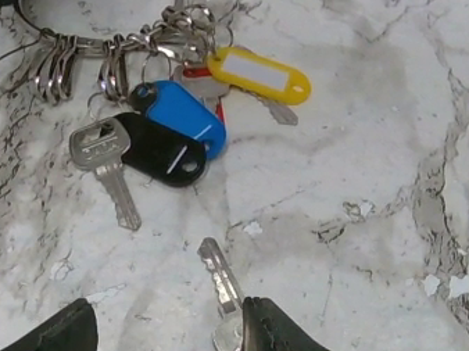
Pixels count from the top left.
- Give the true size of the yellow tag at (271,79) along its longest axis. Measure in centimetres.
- Roughly 4.8cm.
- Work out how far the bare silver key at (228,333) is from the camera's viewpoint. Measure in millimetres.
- Approximately 185mm.
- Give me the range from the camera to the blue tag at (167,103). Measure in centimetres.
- Depth: 22.8cm.
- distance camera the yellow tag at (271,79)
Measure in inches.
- Its depth is about 9.5in.
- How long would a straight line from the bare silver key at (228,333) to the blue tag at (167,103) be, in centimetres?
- approx 10.2cm
